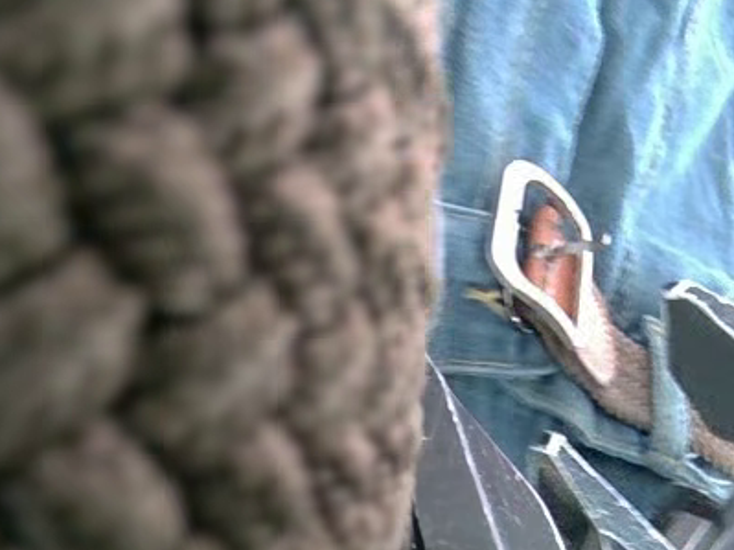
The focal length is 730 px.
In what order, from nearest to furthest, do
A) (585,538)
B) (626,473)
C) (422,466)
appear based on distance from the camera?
(422,466) < (585,538) < (626,473)

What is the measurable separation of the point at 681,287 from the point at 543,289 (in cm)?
3.7

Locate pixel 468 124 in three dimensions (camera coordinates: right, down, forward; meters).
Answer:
(0.026, -0.039, 0.193)

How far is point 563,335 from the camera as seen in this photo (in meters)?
0.206

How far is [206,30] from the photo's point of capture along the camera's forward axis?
0.040m

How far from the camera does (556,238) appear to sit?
213 millimetres

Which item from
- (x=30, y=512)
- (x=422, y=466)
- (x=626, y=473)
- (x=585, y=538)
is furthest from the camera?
(x=626, y=473)

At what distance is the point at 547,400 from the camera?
21.4 centimetres

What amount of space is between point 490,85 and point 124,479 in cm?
17.9

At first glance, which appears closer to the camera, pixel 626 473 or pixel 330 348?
pixel 330 348

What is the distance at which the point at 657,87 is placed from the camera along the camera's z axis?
0.902ft

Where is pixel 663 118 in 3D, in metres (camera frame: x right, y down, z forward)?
(0.108, -0.057, 0.282)

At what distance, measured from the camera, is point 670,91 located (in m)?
0.286

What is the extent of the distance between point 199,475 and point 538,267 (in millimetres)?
174

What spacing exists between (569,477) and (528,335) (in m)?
0.062

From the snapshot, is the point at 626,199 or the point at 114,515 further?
the point at 626,199

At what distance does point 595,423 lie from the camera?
232mm

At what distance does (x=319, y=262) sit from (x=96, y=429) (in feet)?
0.054

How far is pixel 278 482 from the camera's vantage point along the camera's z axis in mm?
43

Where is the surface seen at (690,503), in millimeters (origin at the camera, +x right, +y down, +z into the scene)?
(85, 61, 200)

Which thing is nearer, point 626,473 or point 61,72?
point 61,72

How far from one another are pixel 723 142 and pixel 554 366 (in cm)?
18.9

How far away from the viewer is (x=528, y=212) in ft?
0.674
